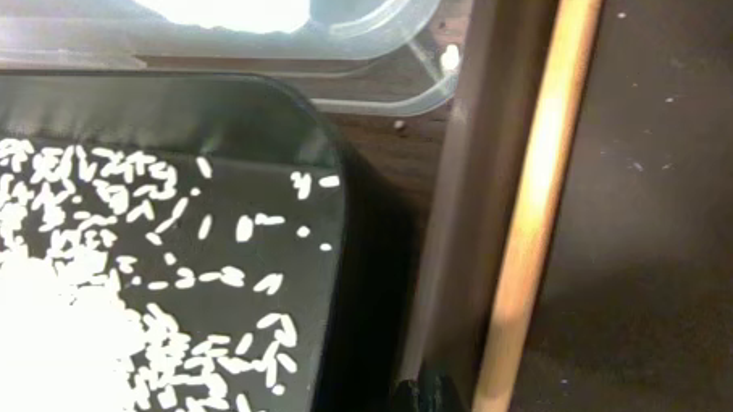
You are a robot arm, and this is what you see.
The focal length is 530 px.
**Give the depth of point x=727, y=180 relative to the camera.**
90 mm

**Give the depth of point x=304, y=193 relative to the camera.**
135 mm

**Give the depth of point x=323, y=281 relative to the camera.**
129 mm

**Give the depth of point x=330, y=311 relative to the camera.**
78 mm

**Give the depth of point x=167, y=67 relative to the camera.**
163 mm

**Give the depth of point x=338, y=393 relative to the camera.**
87 mm

